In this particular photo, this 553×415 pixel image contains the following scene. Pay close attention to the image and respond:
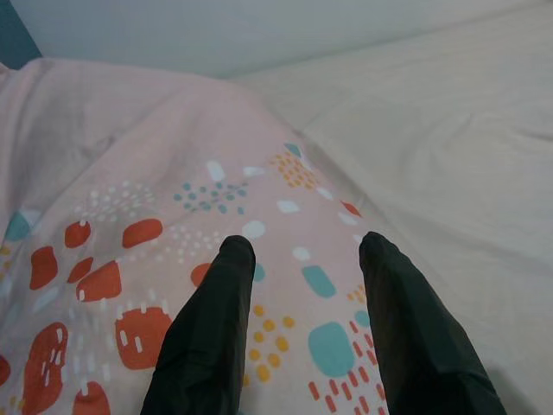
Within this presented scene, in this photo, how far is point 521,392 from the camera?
0.276 metres

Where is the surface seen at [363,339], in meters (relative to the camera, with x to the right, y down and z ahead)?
(0.045, 0.070, 0.187)

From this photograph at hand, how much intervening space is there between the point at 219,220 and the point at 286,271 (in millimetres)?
63

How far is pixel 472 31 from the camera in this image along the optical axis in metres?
0.826

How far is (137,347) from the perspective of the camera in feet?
0.579

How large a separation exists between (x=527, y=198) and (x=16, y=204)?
55.6cm

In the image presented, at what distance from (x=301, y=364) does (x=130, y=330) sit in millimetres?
90

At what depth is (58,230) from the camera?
25.8 cm

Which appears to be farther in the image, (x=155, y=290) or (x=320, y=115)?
(x=320, y=115)

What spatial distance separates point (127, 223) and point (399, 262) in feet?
0.691

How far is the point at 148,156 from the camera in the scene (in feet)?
1.017

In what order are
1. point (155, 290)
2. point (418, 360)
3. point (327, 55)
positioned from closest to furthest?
point (418, 360) < point (155, 290) < point (327, 55)

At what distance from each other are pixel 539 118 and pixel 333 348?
0.561 meters

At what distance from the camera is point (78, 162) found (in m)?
0.314

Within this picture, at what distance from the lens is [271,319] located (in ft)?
0.626

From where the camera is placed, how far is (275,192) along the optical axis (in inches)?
10.84

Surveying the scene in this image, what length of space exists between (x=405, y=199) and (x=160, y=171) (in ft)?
0.995

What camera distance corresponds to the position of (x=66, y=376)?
0.168m

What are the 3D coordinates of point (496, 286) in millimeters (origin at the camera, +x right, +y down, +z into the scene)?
(216, 79, 350)

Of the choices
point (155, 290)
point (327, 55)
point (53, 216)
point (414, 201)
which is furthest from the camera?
point (327, 55)

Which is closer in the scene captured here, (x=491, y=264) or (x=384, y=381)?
(x=384, y=381)

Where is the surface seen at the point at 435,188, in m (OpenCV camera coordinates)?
(0.202, -0.024, 0.457)

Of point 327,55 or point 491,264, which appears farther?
point 327,55
